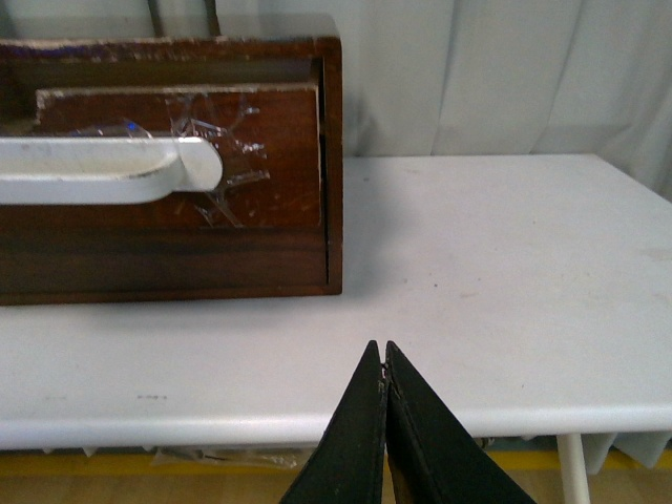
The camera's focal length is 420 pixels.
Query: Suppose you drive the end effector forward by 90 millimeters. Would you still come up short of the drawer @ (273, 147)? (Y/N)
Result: Y.
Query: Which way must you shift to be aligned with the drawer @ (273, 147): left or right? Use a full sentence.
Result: To line up with the drawer @ (273, 147), the gripper must shift left.
